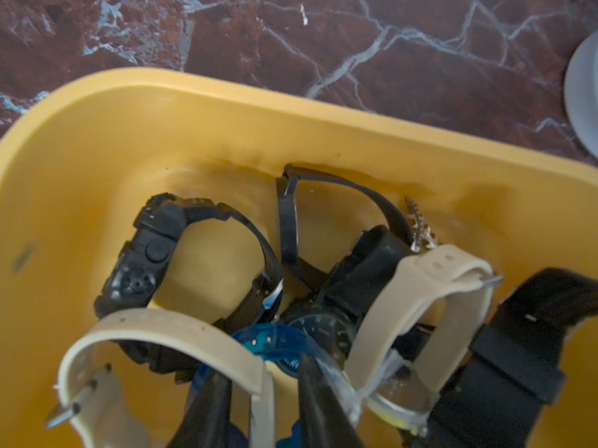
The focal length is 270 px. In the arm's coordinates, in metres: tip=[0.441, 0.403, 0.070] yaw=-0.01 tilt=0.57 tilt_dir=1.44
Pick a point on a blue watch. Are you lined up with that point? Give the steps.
Blue watch: at (263, 341)
Spot straight below the gripper: (265, 365)
Gap right in the picture ≈ 0.001 m
Gap up in the picture ≈ 0.003 m
Picture right, in the arm's axes = (cos(yaw), sin(yaw)) = (cos(-0.01), sin(-0.01)) = (1.000, -0.010)
Picture up, in the arm's axes = (-sin(yaw), cos(yaw)) = (0.010, 1.000)
Move = gap right · picture right + gap up · picture up = 0.001 · (1.000, -0.010) + 0.003 · (0.010, 1.000) = (0.001, 0.003) m
Target = tip + move = (0.441, 0.403) + (0.001, 0.003) = (0.442, 0.406) m
Length of the move = √(0.001² + 0.003²) = 0.003 m
Lined up (within 0.02 m)? 0.003 < 0.02, so yes
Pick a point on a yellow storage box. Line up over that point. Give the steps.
Yellow storage box: at (58, 181)
Spot straight below the gripper: (265, 365)
Gap right in the picture ≈ -0.076 m
Gap up in the picture ≈ 0.060 m
Picture right, in the arm's axes = (cos(yaw), sin(yaw)) = (cos(-0.01), sin(-0.01)) = (1.000, -0.010)
Picture up, in the arm's axes = (-sin(yaw), cos(yaw)) = (0.010, 1.000)
Move = gap right · picture right + gap up · picture up = -0.076 · (1.000, -0.010) + 0.060 · (0.010, 1.000) = (-0.075, 0.061) m
Target = tip + move = (0.441, 0.403) + (-0.075, 0.061) = (0.366, 0.464) m
Length of the move = √((-0.075)² + 0.061²) = 0.097 m
Lined up before the move (within 0.02 m)? 0.097 ≥ 0.02, so no
